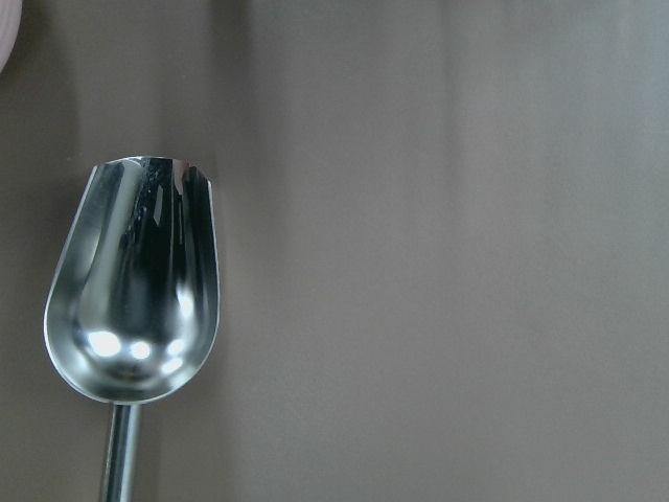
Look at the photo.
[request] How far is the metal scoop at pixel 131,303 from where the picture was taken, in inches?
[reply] Approx. 10.9in
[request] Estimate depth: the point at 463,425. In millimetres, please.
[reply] Approx. 338mm
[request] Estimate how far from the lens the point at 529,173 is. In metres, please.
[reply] Approx. 0.327m
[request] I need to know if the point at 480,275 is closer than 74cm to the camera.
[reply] Yes
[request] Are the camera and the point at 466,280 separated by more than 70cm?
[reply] No
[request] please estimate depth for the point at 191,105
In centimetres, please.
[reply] Approx. 30.5cm
